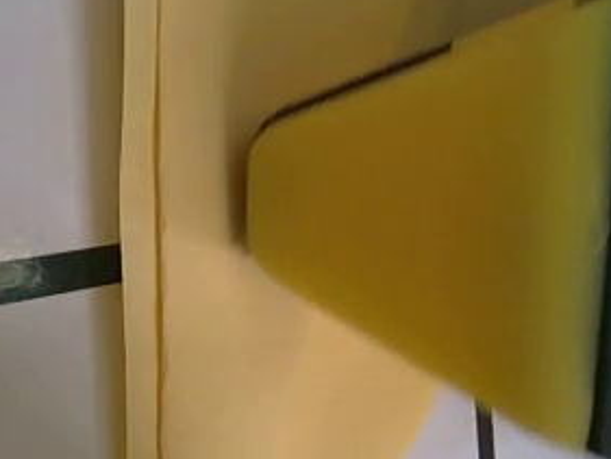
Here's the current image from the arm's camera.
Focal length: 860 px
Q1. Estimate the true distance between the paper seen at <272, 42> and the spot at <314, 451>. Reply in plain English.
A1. From the paper seen at <272, 42> to the spot at <314, 451> it is 4.9 centimetres.

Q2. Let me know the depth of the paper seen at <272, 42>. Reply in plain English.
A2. The paper seen at <272, 42> has a depth from the camera of 10.1 centimetres.

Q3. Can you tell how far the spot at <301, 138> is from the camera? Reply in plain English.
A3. The camera sees the spot at <301, 138> at a depth of 8.6 centimetres.

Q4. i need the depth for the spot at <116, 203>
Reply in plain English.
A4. The spot at <116, 203> lies at roughly 8.7 centimetres from the camera.

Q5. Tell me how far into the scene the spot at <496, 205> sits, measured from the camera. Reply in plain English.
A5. The range from the camera to the spot at <496, 205> is 7.1 centimetres.

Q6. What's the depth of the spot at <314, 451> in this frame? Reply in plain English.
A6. Judging by eye, the spot at <314, 451> is 10.5 centimetres from the camera.

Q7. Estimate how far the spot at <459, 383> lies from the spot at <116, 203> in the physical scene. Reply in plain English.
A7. As the crow flies, the spot at <116, 203> to the spot at <459, 383> is 3.8 centimetres.

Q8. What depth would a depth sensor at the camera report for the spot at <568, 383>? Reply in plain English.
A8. The spot at <568, 383> has a depth from the camera of 6.9 centimetres.

